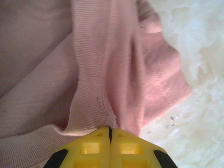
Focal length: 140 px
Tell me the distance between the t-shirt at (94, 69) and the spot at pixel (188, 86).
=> Looks like 95 millimeters.
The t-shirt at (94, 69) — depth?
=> 101 millimeters or so.
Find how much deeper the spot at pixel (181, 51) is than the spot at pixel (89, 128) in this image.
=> My estimate is 34 millimeters.
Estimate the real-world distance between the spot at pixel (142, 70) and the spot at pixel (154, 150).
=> I get 61 millimeters.
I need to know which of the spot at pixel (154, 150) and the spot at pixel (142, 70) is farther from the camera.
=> The spot at pixel (142, 70), I'd say.
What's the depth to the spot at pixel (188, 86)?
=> Its depth is about 134 millimeters.
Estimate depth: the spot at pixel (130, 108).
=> Roughly 116 millimeters from the viewpoint.
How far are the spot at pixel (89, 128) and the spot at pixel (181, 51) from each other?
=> Somewhere around 115 millimeters.
